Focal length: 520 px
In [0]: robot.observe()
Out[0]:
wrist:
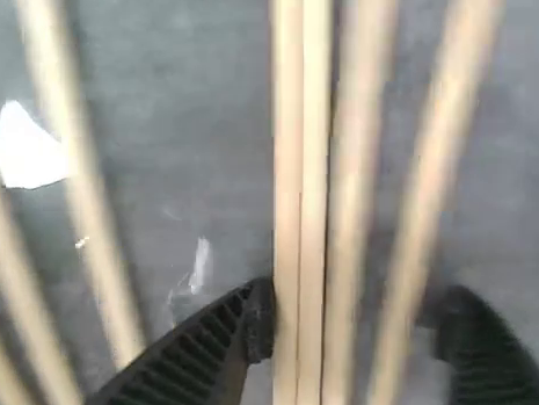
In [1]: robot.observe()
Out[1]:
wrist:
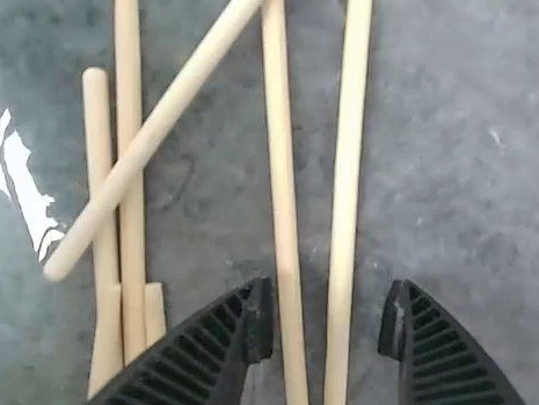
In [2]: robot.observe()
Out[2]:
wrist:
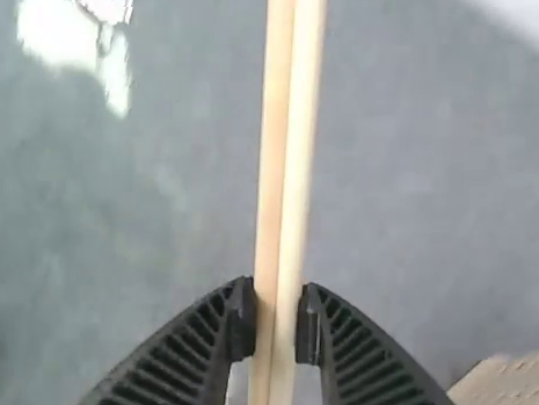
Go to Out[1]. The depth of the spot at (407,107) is 12.1 cm.
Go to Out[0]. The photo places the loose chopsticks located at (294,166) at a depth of 10.8 cm.
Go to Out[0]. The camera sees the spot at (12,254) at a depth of 11.8 cm.
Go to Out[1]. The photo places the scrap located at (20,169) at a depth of 13.0 cm.
